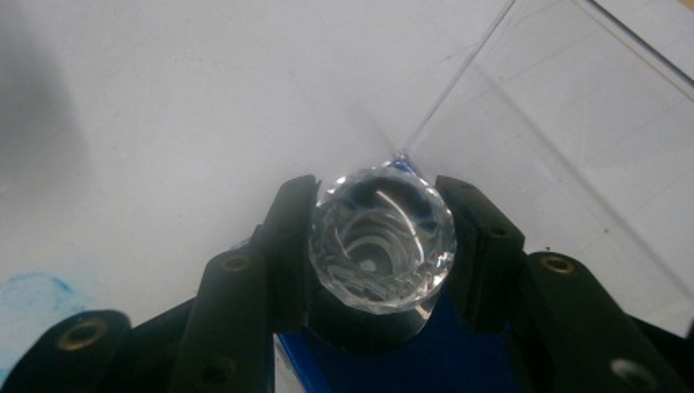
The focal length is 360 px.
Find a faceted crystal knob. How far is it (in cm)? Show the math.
Location: (388, 207)
Endpoints: (313, 225), (452, 256)
Size in pixels = √((452 - 313)² + (256 - 225)²) = 142 px
Actual size ≈ 3.4 cm
Depth = focal length · actual size / size in pixels = 360 · 3.4 / 142 = 8.6 cm
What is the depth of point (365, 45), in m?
0.205
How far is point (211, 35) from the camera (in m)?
0.206
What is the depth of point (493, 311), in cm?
7.9
